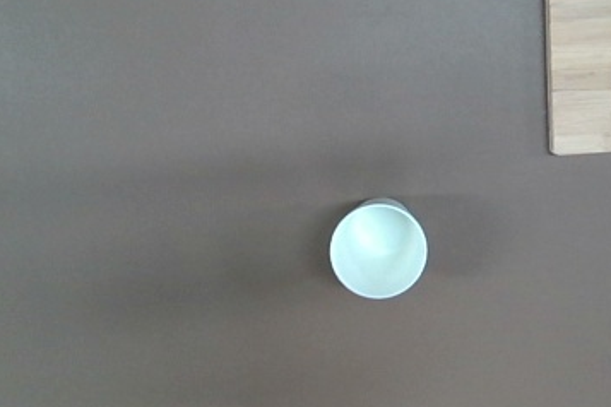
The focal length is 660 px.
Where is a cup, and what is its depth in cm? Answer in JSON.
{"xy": [379, 243], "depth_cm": 59.2}
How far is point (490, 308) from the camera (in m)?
0.61
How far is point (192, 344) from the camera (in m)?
0.62
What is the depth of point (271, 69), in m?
0.57
